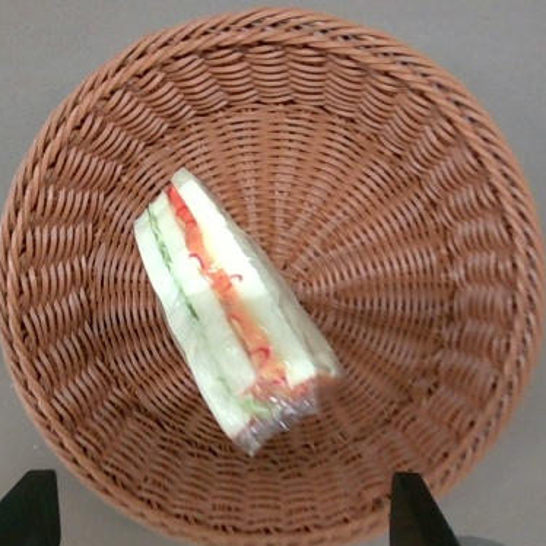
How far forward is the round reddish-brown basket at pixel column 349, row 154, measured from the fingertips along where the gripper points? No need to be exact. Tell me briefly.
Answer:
18 centimetres or so.
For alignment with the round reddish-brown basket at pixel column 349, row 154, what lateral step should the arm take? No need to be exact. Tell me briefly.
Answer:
Approximately 6 centimetres right.
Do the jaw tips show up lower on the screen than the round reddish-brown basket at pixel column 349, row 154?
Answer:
Yes.
